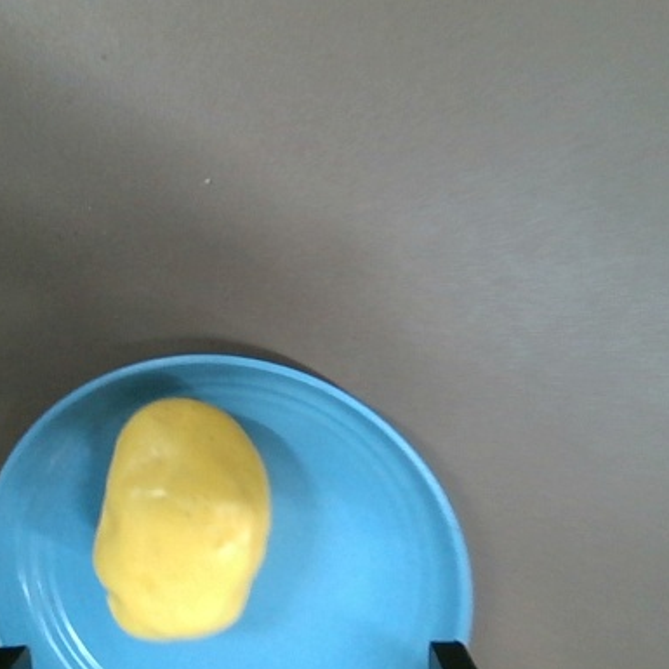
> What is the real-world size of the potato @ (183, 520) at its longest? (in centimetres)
8.7 cm
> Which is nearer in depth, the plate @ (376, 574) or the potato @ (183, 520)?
The potato
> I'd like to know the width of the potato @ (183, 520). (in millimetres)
58 mm
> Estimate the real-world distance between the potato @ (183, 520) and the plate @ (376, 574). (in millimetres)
90 mm
